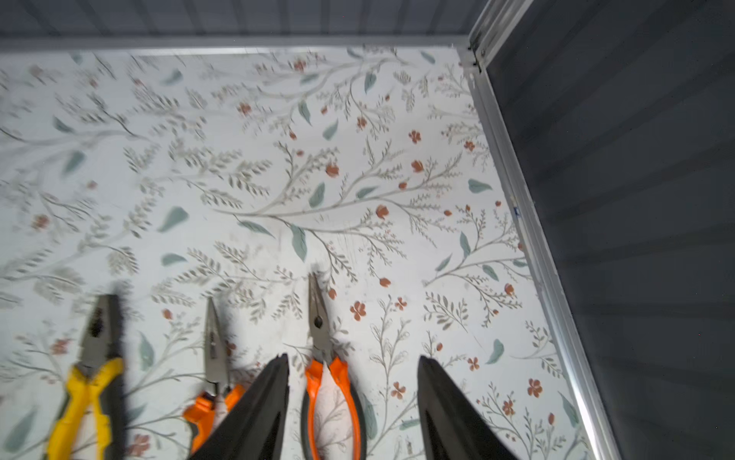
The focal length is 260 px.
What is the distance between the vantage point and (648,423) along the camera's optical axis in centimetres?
27.4

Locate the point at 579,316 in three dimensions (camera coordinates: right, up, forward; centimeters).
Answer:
(28.7, -10.8, 33.0)

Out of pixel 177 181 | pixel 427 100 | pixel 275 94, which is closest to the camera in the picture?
pixel 177 181

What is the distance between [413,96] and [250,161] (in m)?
0.229

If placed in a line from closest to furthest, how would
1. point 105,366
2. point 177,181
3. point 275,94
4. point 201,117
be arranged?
point 105,366 → point 177,181 → point 201,117 → point 275,94

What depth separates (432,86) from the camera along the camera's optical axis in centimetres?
36.2

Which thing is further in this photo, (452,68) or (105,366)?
(452,68)

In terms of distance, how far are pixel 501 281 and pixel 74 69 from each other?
54.0 centimetres

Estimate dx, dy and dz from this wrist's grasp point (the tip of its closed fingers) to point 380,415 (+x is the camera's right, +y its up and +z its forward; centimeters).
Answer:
(2.2, -11.6, 14.6)

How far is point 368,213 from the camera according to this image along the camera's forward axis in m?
0.297

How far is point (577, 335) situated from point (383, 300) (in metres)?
0.261

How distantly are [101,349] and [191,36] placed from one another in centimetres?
34.5

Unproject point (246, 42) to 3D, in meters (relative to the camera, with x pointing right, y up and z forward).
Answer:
(-0.144, 0.225, 0.340)

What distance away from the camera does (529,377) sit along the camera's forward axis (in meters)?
0.271

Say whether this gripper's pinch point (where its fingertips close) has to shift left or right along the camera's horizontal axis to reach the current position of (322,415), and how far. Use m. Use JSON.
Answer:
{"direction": "left", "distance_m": 0.032}

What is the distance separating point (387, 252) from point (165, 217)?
234 millimetres

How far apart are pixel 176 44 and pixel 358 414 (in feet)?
1.451

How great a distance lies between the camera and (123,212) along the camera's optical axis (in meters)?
0.260

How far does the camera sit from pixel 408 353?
0.261 meters

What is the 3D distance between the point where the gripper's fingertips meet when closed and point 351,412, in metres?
0.164

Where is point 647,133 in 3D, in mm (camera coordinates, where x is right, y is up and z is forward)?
(285, 83, 251)

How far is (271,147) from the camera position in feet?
0.994

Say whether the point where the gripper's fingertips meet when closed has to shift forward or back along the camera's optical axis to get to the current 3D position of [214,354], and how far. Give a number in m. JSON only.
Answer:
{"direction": "forward", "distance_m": 0.127}

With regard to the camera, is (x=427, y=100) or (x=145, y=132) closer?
(x=145, y=132)

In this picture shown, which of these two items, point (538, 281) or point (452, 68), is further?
point (452, 68)

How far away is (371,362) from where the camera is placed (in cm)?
25.3

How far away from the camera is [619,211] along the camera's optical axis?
0.279 metres
